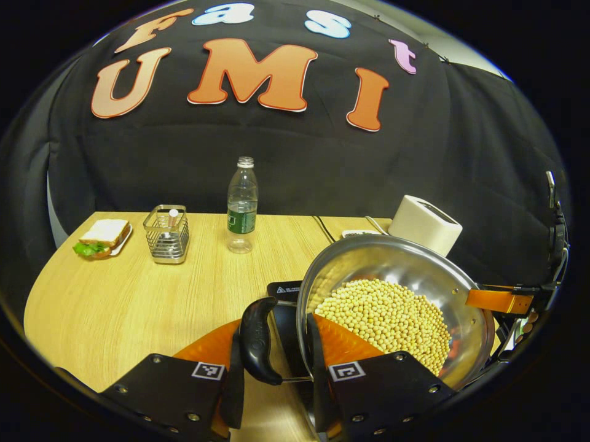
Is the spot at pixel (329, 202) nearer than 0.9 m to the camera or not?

yes

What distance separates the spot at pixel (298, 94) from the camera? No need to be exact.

Depth: 48 cm.

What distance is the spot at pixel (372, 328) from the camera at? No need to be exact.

Maybe 18 cm.

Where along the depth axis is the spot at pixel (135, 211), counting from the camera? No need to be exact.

55 cm.

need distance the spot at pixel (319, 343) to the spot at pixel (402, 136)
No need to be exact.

Roughly 83 cm in a straight line.

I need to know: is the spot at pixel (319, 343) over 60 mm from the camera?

yes

